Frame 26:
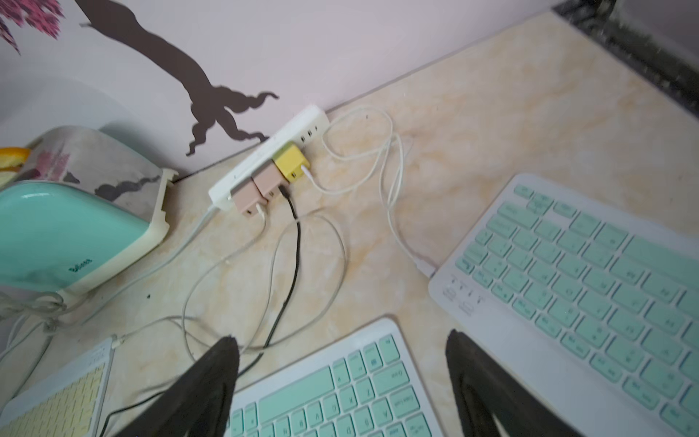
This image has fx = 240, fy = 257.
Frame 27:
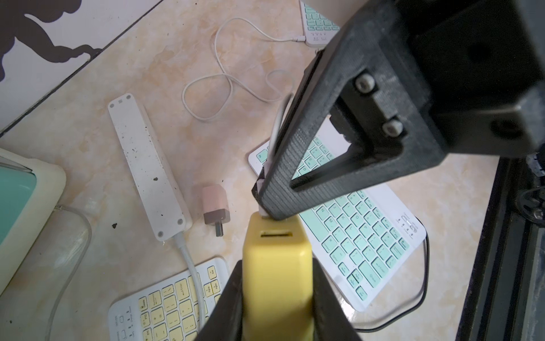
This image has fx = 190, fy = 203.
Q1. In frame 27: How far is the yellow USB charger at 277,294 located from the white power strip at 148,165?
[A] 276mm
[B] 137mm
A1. [A] 276mm

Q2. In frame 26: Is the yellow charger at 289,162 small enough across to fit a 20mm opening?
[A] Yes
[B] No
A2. [B] No

